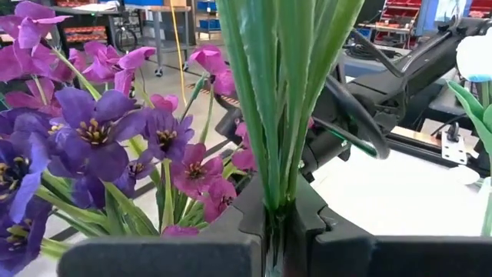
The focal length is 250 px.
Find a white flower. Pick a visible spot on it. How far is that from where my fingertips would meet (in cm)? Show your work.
Where the fingertips would meet: pixel (271, 184), depth ≈ 11.0 cm
White flower: pixel (473, 55), depth ≈ 25.0 cm
Forward = object depth - fingertip depth = 25.0 - 11.0 = 14.0 cm
Right of the fingertips ≈ 21.9 cm
Down from the fingertips ≈ -10.6 cm
Straight-line distance = sqrt(forward^2 + right^2 + down^2) = sqrt(14.0^2 + 21.9^2 + (-10.6)^2) = 28.1 cm
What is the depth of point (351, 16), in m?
0.07
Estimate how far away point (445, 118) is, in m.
0.82
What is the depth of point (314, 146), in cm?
27.3
